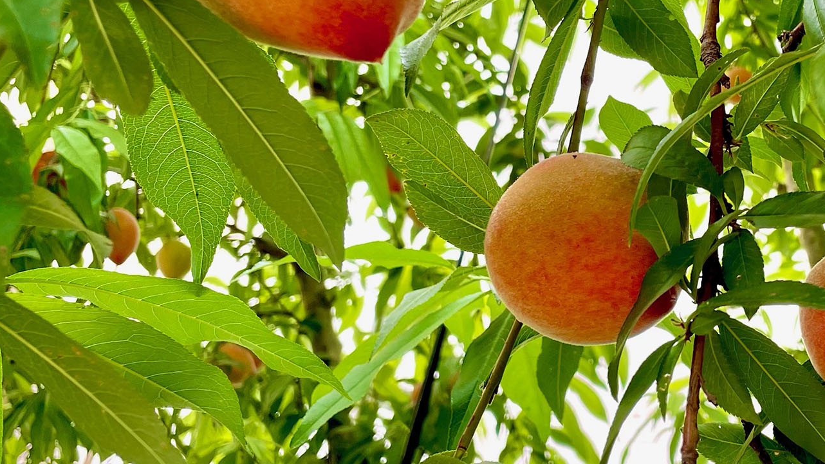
Q: Between point (x=663, y=199) and point (x=213, y=94), which is nearer the lens?
A: Point (x=213, y=94), I think.
Q: camera to the narrow lanceolate leaf @ (x=179, y=313) distance pls
Report lengths in centimeters.
A: That's 49.3 cm.
Q: Assess if point (x=129, y=1) is at a larger distance from the camera than point (x=590, y=198). Reply YES or NO.
A: NO.
Q: Say how far point (x=129, y=1) is from the narrow lanceolate leaf @ (x=179, y=313). Report lengths in centimeters.
A: It comes to 15.0 cm.
